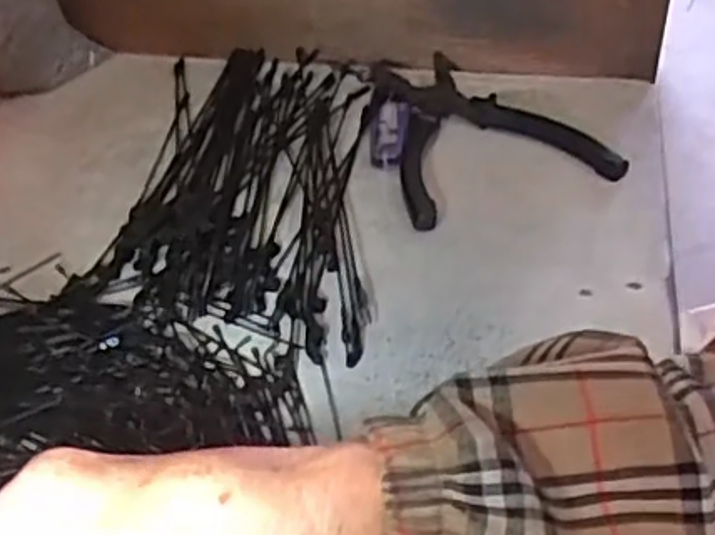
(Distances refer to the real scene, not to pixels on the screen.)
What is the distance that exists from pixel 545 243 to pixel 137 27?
1.110 ft

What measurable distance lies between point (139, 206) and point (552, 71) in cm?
29.3

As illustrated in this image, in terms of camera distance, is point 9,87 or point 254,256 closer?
point 254,256

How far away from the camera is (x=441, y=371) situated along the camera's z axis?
41.7 centimetres

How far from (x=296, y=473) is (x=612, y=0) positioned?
46.2cm

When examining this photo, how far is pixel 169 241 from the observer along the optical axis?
48.6cm

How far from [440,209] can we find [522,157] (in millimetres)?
69

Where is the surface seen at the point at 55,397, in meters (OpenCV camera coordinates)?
(-0.129, 0.055, 0.394)

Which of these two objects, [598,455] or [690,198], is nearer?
[598,455]

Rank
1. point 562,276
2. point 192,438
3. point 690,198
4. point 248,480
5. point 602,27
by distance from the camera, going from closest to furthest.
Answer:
point 248,480
point 192,438
point 562,276
point 602,27
point 690,198

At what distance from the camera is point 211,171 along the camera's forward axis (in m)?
0.548

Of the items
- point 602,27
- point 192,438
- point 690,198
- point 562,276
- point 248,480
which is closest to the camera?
point 248,480

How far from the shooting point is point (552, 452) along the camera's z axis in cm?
26.4

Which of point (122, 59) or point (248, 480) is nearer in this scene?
point (248, 480)

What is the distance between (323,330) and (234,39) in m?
0.298

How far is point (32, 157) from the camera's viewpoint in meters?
0.577

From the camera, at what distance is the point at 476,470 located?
24.9cm

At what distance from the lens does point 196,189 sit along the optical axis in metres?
0.523

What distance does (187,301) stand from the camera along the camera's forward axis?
17.83 inches

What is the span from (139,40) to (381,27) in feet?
0.574

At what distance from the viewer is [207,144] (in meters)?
0.561

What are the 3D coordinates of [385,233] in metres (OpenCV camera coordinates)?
(0.014, -0.018, 0.492)

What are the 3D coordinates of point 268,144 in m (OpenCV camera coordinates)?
(-0.053, -0.073, 0.560)
